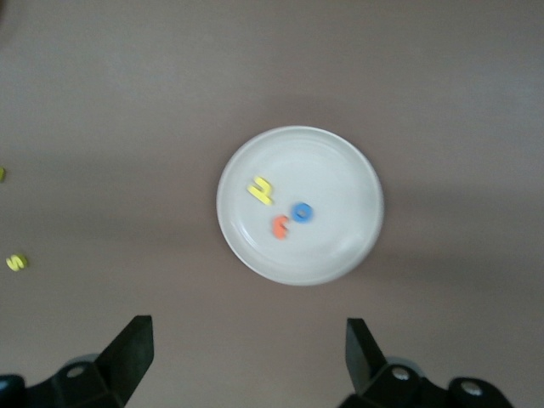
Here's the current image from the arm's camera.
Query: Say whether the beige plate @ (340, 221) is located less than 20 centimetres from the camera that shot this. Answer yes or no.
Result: No
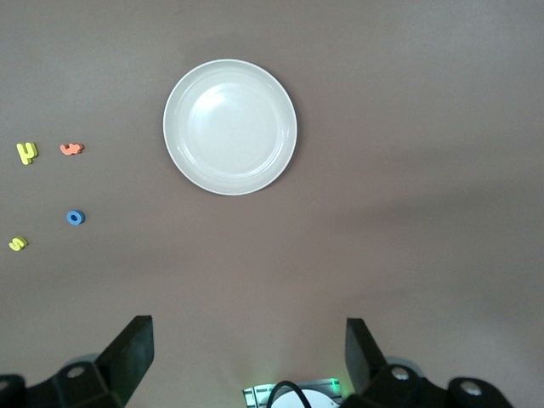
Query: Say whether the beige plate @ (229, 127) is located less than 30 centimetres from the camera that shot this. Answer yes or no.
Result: No
